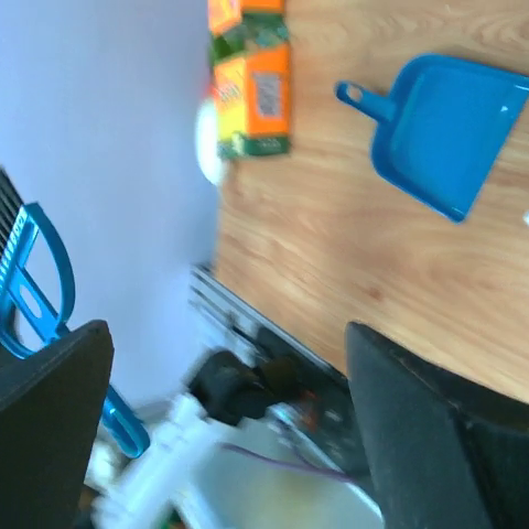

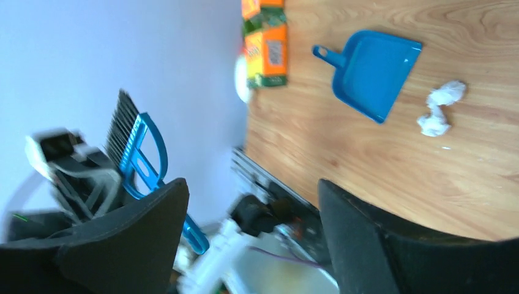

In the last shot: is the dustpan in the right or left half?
Right.
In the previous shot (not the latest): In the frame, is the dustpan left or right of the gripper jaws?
Right.
